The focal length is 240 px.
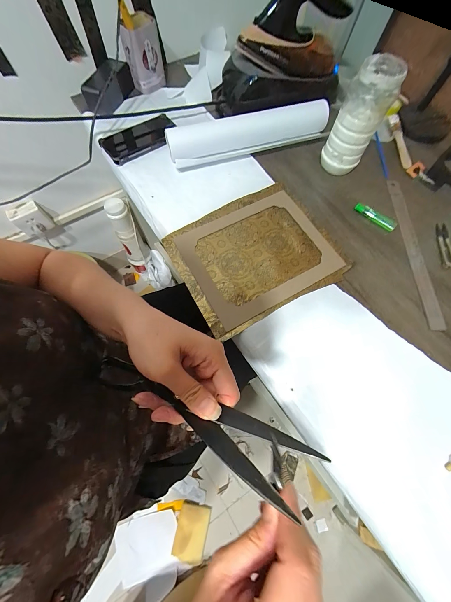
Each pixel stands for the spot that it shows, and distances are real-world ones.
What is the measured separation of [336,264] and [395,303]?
116 mm

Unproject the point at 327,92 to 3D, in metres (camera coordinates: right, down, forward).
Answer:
(0.244, -0.498, 0.576)

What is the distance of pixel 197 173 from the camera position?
0.507 metres

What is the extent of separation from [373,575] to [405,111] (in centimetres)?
134.6

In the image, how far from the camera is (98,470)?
21.7 centimetres

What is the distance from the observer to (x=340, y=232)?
1.510 feet

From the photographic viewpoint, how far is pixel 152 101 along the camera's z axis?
61.2cm

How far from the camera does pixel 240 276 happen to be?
42.1 cm

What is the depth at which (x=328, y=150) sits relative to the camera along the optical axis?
1.578 feet

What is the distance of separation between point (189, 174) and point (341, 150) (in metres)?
0.301

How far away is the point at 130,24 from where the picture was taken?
509 mm

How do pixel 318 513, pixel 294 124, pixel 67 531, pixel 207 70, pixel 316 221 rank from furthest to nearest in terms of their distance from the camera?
pixel 318 513 → pixel 207 70 → pixel 294 124 → pixel 316 221 → pixel 67 531

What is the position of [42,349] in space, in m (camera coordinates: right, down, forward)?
(-0.167, 0.045, 0.220)

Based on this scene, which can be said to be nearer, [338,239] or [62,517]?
[62,517]

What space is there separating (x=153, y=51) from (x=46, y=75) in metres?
0.255

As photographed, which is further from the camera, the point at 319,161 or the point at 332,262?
the point at 319,161

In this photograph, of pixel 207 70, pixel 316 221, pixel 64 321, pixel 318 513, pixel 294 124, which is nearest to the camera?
pixel 64 321

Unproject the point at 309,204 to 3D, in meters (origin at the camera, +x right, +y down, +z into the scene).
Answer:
(0.168, -0.194, 0.485)

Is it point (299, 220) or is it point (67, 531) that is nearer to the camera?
point (67, 531)

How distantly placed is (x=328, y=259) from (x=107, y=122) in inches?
22.15

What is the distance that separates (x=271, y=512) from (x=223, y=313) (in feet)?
0.887

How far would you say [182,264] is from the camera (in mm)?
427

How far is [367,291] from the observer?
41.7cm
